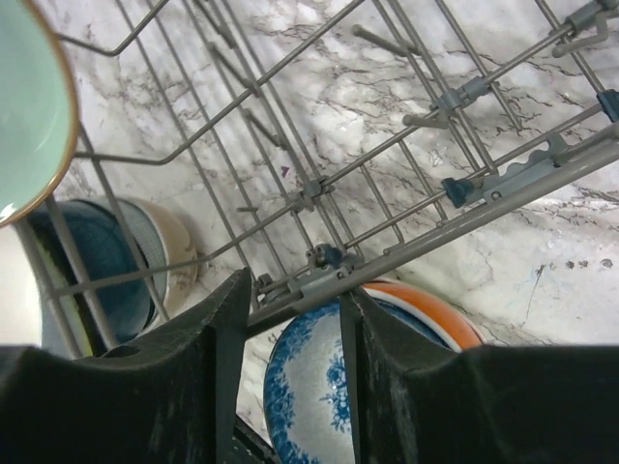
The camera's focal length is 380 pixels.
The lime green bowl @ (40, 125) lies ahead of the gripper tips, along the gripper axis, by 3.9 centimeters.
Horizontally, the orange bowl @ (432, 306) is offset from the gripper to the right.
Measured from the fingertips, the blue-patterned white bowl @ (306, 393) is 11.8 centimeters away.
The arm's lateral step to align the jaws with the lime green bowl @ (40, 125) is 9.4 centimeters to the left.
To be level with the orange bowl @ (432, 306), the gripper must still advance 1.1 centimeters.
